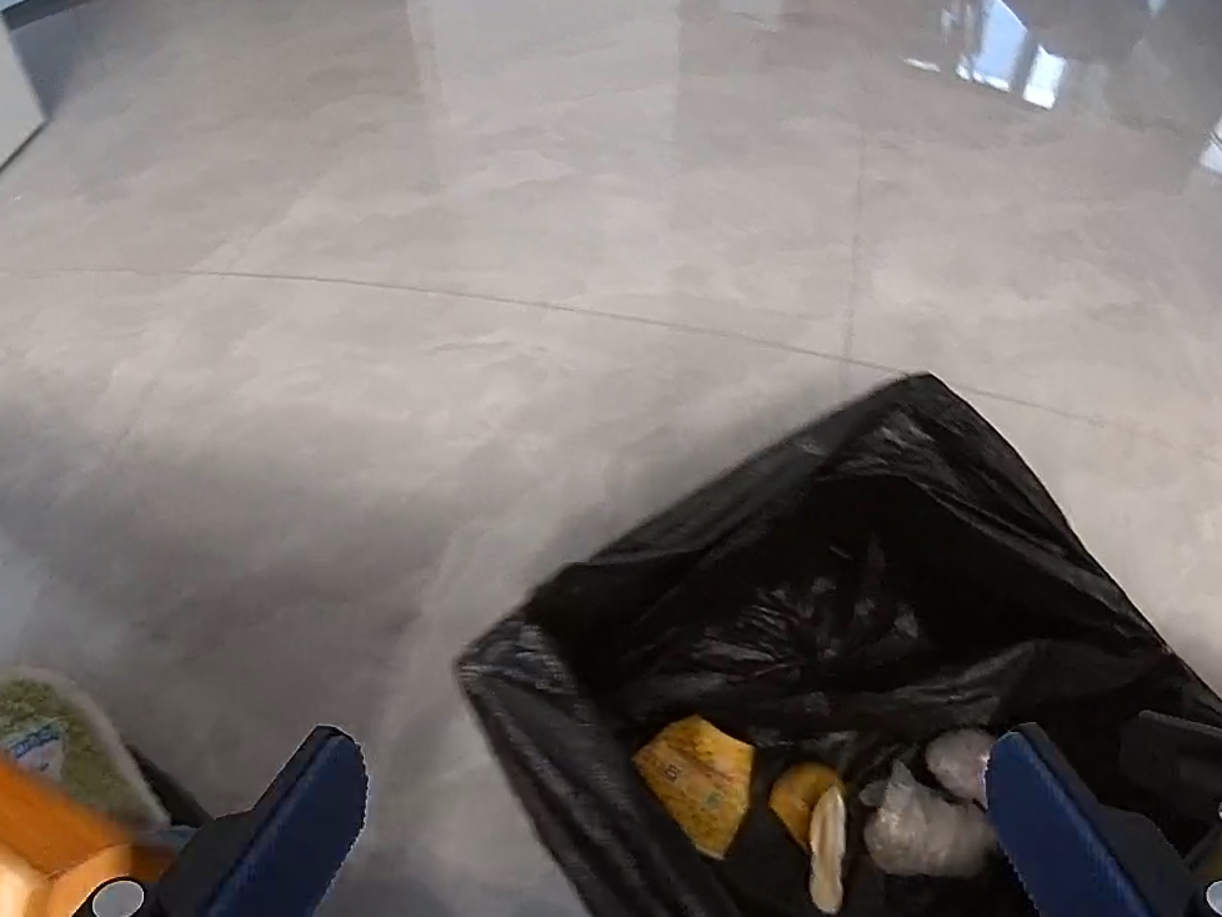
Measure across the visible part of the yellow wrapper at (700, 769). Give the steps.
True size ≈ 7.6 cm
Edge pixels: (667, 727), (741, 820)
Apparent size = √((741 - 667)² + (820 - 727)²) = 119 px
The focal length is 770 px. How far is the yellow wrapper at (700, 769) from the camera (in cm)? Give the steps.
Distance = focal length × true size / apparent size = 770 × 7.6 / 119 = 49.2 cm
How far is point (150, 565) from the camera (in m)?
0.608
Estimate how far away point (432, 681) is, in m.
0.560
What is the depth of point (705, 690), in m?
0.509
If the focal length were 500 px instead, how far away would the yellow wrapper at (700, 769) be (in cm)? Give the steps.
Distance = focal length × true size / apparent size = 500 × 7.6 / 119 = 31.9 cm
